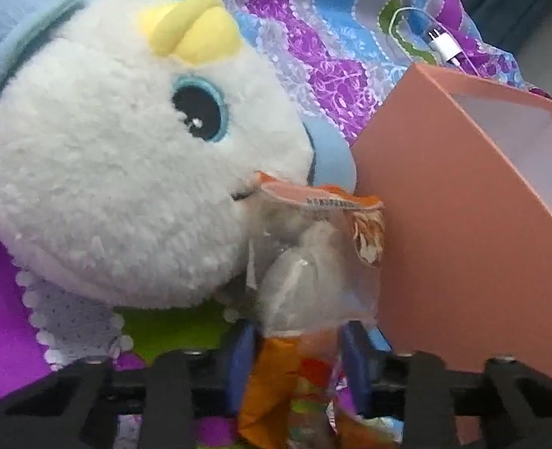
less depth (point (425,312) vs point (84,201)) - Point (84,201)
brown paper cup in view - False
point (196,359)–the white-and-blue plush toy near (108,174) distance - 6 centimetres
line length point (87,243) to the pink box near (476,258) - 16 centimetres
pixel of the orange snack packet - (283,391)
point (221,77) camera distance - 14 centimetres
